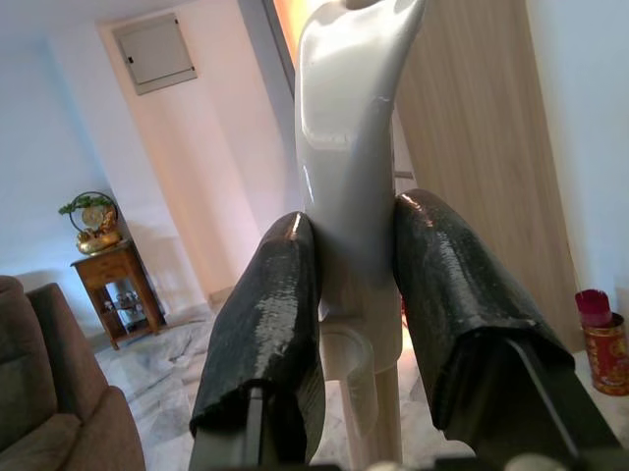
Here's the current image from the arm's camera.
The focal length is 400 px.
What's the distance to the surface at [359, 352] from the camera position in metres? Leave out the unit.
0.092
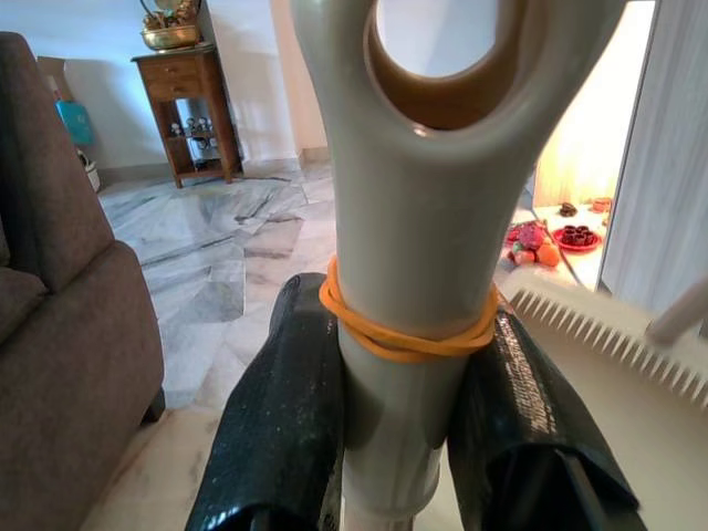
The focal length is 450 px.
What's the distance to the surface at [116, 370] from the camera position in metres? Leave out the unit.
0.866
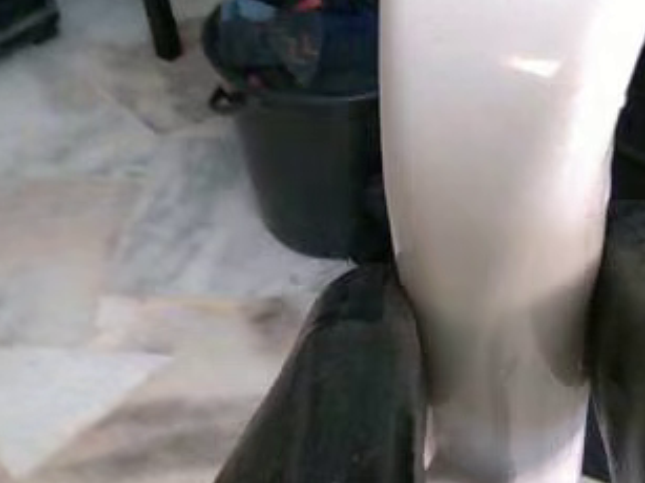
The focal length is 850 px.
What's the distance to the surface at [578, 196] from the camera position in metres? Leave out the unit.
0.076
